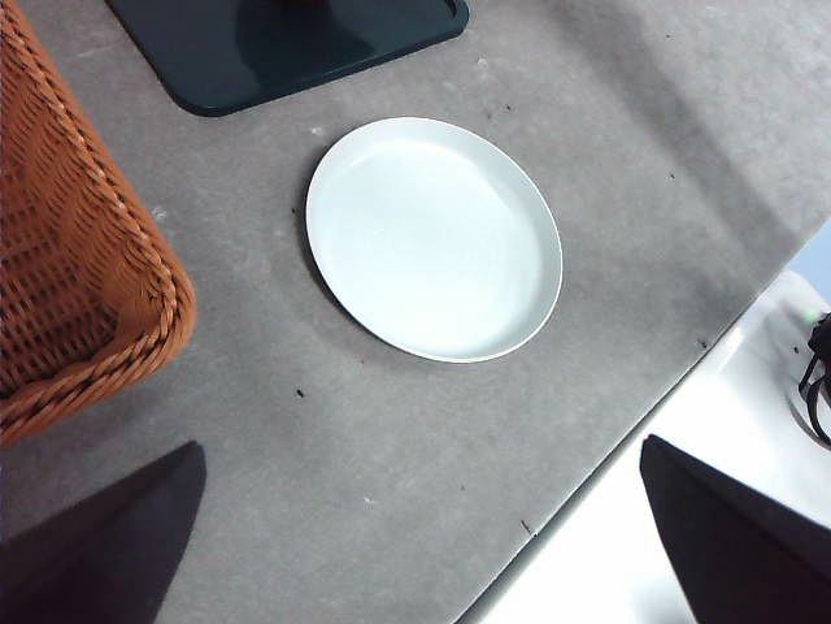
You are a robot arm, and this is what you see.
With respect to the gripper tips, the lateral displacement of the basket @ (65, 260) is 19.4 cm to the left.
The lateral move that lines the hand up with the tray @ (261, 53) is 11.7 cm to the left.
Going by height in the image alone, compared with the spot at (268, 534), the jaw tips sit higher.
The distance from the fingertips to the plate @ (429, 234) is 30.6 cm.
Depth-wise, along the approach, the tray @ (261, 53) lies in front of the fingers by 35.3 cm.
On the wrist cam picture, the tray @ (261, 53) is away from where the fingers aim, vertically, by 9.6 cm up.
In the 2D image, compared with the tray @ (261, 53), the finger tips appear lower.
